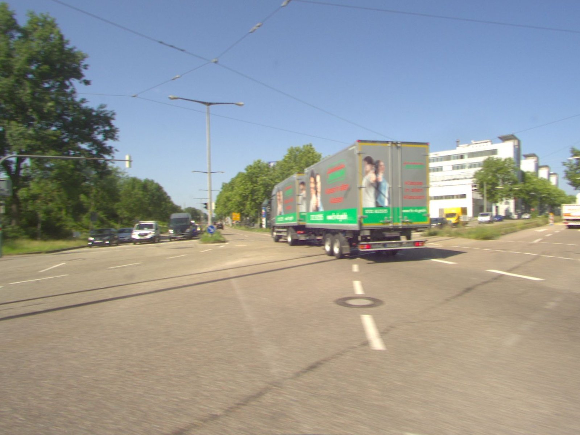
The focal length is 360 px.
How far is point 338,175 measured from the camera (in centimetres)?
1241

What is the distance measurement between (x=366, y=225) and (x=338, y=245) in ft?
8.61

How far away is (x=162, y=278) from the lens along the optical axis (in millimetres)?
9464

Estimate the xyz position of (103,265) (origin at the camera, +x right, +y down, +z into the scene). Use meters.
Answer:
(-6.81, 1.68, 13.40)

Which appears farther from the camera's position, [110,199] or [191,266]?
[110,199]

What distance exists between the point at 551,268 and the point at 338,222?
636 cm

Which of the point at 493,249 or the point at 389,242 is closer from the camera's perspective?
the point at 389,242

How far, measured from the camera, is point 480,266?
1009cm

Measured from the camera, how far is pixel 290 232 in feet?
66.6

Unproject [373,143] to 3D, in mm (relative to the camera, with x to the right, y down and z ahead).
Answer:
(2492, -2127, 10563)

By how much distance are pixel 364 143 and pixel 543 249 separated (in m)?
9.92

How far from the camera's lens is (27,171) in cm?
3021

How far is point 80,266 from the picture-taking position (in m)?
13.3

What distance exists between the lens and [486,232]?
71.2 ft

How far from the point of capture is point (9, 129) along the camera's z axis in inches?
1232

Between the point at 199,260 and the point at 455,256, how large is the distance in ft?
31.3

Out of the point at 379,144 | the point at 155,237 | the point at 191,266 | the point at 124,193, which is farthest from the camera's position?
the point at 124,193

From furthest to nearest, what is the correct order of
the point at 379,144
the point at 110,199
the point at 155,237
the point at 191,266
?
1. the point at 110,199
2. the point at 155,237
3. the point at 191,266
4. the point at 379,144

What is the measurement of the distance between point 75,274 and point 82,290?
3.22 m

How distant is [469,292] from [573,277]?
3468 millimetres

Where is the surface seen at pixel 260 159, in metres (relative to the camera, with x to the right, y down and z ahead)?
(-5.69, -10.65, 68.95)

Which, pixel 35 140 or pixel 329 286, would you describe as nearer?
pixel 329 286

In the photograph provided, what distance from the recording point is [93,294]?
763 centimetres
